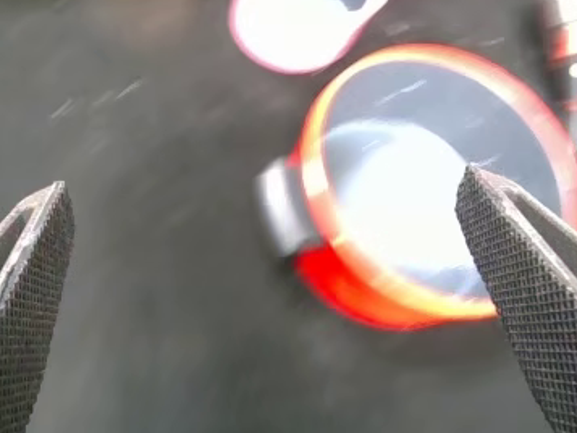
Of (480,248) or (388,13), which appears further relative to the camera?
(388,13)

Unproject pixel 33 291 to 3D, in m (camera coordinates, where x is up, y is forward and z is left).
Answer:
(-0.015, 0.097, 0.050)

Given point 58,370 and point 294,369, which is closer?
point 58,370

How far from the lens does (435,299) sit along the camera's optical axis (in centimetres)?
24.4

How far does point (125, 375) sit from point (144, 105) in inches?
6.16

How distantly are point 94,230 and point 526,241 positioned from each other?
0.737ft

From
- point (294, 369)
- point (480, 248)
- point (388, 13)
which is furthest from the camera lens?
point (388, 13)

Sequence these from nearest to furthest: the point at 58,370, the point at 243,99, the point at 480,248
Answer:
the point at 480,248 → the point at 58,370 → the point at 243,99

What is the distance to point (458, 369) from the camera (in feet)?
1.003

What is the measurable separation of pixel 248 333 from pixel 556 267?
0.199 metres

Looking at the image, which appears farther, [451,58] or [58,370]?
[451,58]

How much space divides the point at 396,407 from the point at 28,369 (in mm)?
233

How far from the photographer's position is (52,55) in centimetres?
30.2

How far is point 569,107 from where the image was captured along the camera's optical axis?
39.0 cm

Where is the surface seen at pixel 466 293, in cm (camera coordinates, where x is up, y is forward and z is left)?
(-4.5, 32.4, -10.4)

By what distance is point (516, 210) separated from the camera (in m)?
0.114

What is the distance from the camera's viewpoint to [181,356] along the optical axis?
26.4 centimetres

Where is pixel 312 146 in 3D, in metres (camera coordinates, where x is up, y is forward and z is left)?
(0.034, 0.254, -0.011)

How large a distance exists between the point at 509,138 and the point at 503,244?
229 mm

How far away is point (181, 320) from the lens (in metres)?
0.270

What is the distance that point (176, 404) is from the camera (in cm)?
25.5

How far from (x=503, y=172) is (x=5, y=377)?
309 mm

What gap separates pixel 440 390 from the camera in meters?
0.299
